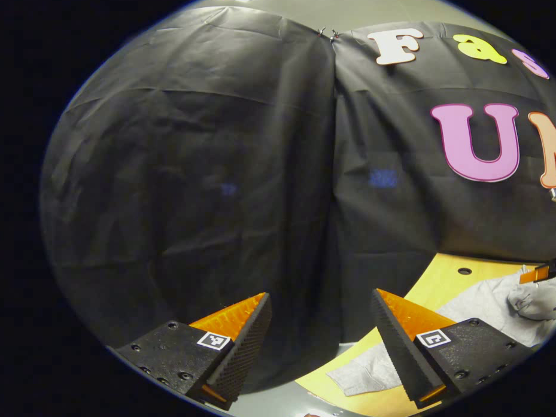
<question>what's the real distance point [235, 110] to point [374, 88]
Reply in plain English.</question>
<answer>I'd say 0.574 m.</answer>
<question>Could you estimate how far point [374, 88] is from the camera? Reply in plain English.</question>
<answer>Estimated at 0.545 m.</answer>
<question>Point [378, 207] or point [347, 329], farther from camera? Reply in plain English.</question>
<answer>Point [347, 329] lies farther out.</answer>
<question>Point [272, 90]: less than 0.3 m from camera?</question>
<answer>No</answer>
<question>Point [272, 90] from point [347, 329], distance? Reply in plain English.</question>
<answer>Estimated: 1.255 m.</answer>
